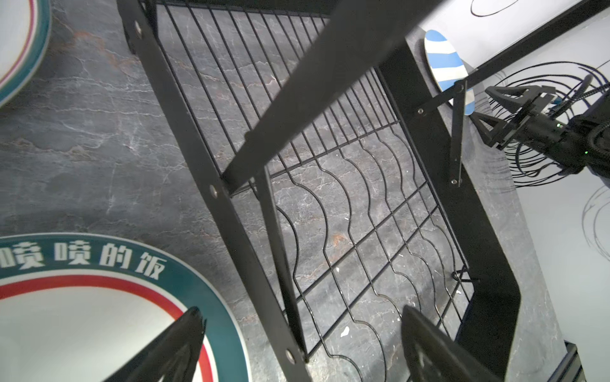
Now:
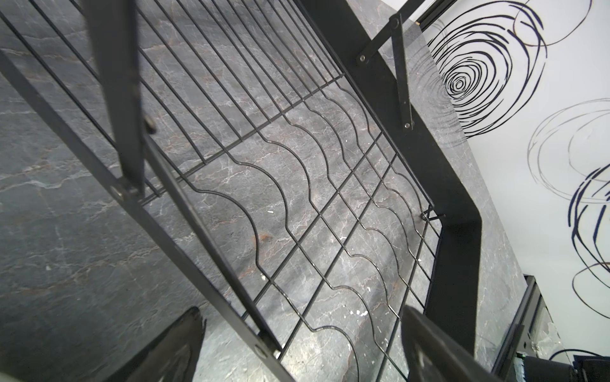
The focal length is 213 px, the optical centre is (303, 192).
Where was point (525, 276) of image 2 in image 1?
[566, 342]
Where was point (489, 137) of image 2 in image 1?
[540, 191]
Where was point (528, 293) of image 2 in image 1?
[567, 360]
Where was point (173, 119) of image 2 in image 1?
hidden
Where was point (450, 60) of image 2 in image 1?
hidden
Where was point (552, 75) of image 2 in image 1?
out of view
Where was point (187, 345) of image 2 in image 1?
on the gripper
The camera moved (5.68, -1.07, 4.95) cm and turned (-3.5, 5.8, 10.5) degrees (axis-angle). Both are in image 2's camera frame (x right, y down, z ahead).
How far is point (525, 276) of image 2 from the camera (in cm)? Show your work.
Match in image 1: (566, 342)
Lens distortion: small, but non-square pixels can throw off triangulation
Depth by eye ≈ 54.9 cm
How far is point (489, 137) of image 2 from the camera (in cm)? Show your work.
Match in image 1: (540, 191)
Lens distortion: small
Without the rotation = (540, 191) rotated by (3.5, -5.8, -10.5) degrees = (493, 141)
Parallax in x = 493 - 489 = 4 px, too small to triangulate
Depth by eye ≈ 57.9 cm
